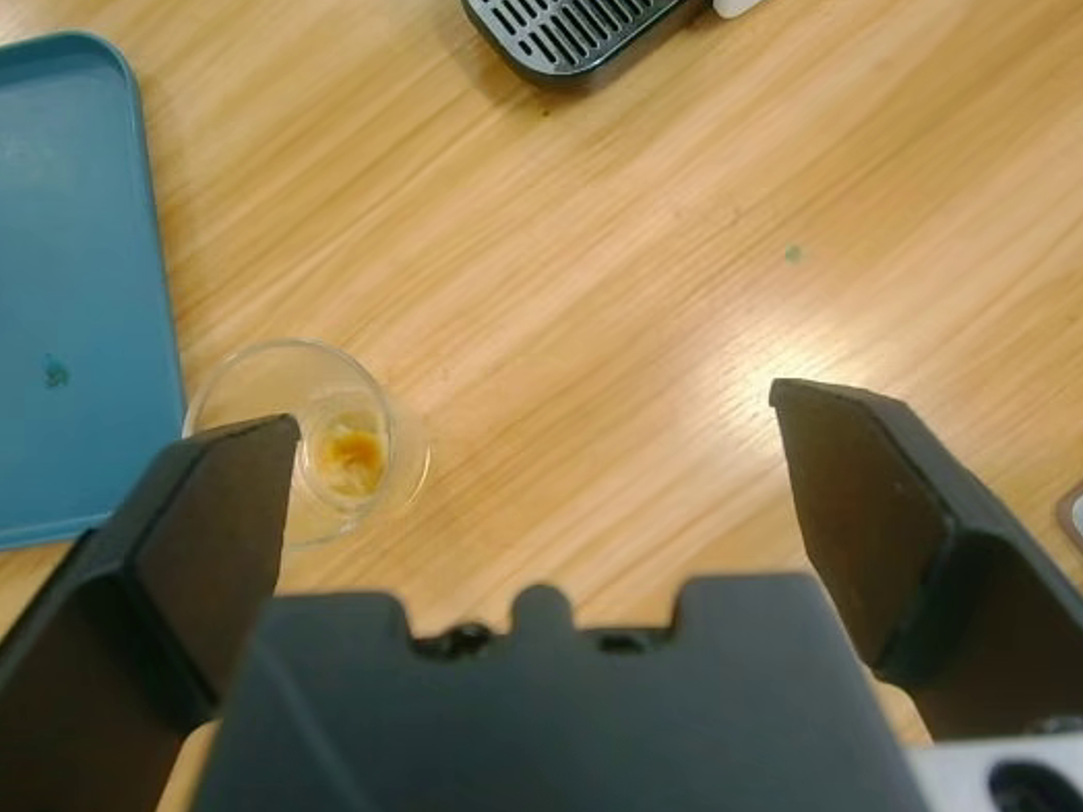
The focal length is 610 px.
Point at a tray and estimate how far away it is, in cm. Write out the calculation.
Pixel: (21, 372)
Edge pixels: (21, 44), (21, 544)
Apparent span = 544 − 44 = 500 px
Physical span ≈ 24.1 cm
Distance = focal length × physical span / apparent span = 610 × 24.1 / 500 = 29.4 cm
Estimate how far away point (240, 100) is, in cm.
29.5
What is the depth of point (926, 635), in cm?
8.1
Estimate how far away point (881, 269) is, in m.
0.288
